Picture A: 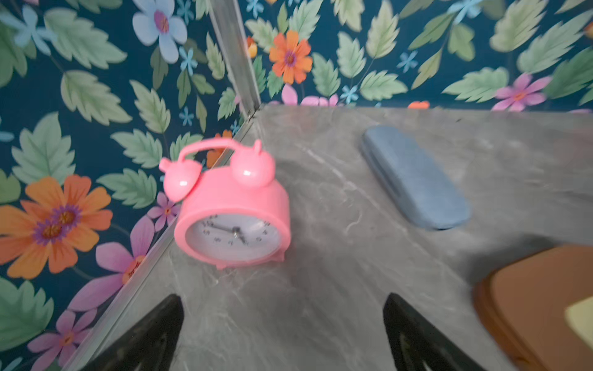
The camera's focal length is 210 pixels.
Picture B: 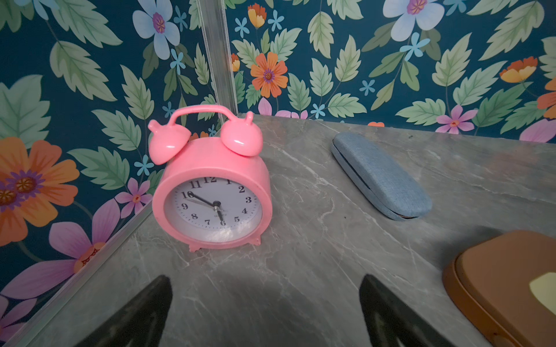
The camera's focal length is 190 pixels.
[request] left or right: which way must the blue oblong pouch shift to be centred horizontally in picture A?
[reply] left
